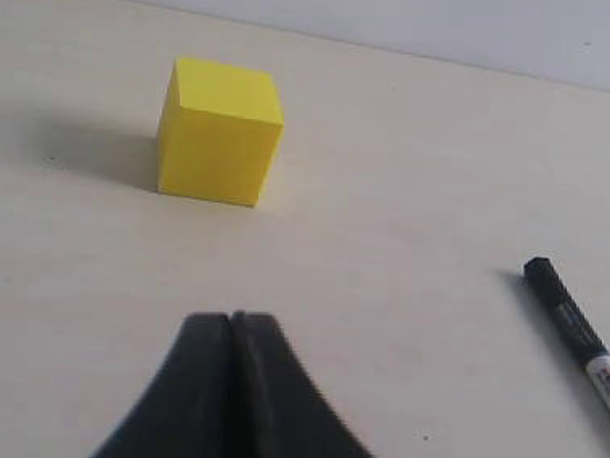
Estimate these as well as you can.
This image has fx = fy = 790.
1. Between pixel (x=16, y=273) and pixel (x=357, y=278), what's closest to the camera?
pixel (x=16, y=273)
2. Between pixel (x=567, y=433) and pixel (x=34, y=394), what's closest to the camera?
pixel (x=34, y=394)
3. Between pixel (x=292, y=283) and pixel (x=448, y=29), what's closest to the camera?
pixel (x=292, y=283)
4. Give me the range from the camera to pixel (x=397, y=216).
about 50.5 cm
